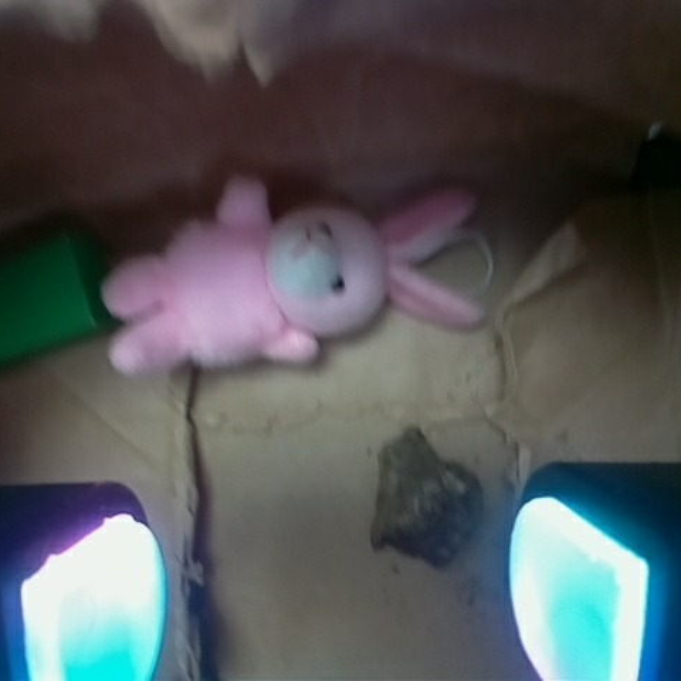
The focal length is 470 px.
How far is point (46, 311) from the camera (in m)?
0.147
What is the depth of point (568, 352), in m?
0.145
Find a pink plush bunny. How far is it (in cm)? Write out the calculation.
Location: (243, 287)
Edge pixels: (106, 281), (424, 259)
Span in the image = √((424 - 106)² + (281 - 259)²) = 319 px
Physical span ≈ 9.3 cm
Distance from the camera = focal length × physical span / span in the image = 470 × 9.3 / 319 = 13.7 cm
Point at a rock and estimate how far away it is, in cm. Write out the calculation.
Location: (429, 511)
Edge pixels: (423, 559), (434, 452)
Span in the image = √((434 - 423)² + (559 - 452)²) = 108 px
Physical span ≈ 3.2 cm
Distance from the camera = focal length × physical span / span in the image = 470 × 3.2 / 108 = 13.9 cm
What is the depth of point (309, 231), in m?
0.121
